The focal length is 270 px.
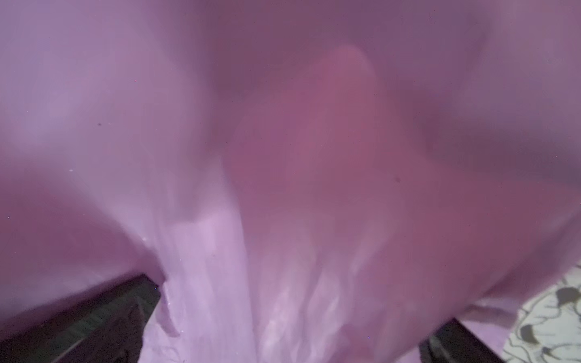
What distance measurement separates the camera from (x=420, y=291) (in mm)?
104

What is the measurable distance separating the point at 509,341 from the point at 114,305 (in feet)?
0.503

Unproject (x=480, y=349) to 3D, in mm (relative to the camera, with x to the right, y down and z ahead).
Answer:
(47, 39, 75)

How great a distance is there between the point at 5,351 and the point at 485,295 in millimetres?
173

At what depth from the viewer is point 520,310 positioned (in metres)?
0.103

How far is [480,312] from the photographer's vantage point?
0.104 metres

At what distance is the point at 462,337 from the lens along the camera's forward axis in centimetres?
7.9

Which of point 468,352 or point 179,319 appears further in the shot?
point 179,319

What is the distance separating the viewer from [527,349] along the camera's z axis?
10.9 cm

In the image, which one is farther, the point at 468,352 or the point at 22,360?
the point at 22,360

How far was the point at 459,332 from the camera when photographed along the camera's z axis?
0.263ft

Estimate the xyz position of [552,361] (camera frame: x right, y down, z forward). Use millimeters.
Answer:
(94, 60, 109)

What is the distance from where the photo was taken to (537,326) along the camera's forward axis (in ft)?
0.343

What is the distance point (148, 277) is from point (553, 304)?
0.495 feet

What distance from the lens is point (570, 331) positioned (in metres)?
0.103

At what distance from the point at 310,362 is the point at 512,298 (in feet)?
0.255

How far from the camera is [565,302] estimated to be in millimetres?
99

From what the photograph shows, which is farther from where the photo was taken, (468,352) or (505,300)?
(505,300)

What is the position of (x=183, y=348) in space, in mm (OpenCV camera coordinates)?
(-48, 69, 126)

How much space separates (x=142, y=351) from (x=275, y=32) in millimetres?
137
